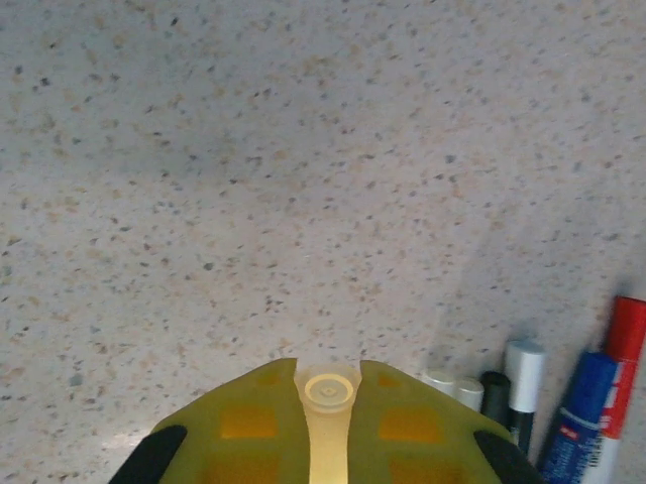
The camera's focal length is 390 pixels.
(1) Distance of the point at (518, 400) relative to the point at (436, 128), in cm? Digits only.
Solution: 13.5
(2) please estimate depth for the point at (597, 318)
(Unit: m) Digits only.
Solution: 0.211
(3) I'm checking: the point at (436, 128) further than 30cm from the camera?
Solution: No
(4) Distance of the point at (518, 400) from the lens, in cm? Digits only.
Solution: 18.8
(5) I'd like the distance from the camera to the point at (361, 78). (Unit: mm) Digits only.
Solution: 153
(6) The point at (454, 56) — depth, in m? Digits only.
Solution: 0.162
